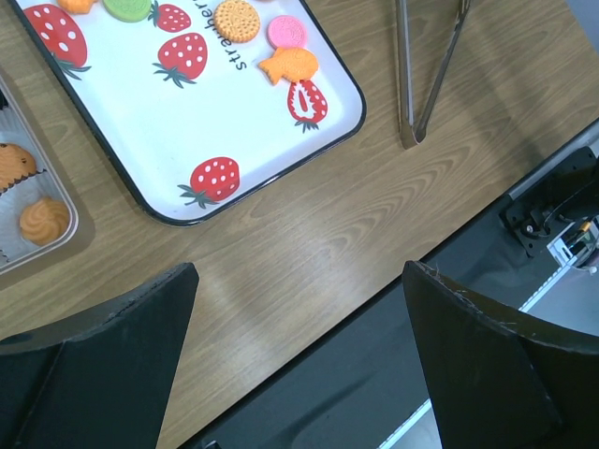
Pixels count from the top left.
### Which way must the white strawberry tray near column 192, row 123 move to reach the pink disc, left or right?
right

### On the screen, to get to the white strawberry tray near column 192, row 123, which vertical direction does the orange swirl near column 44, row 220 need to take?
up

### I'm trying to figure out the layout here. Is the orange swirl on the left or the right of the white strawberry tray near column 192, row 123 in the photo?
left

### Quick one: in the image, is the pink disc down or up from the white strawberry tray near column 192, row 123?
up

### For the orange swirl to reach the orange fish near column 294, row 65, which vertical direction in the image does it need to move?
up

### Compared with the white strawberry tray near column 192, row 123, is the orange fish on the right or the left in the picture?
right

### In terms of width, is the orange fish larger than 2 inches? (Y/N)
N

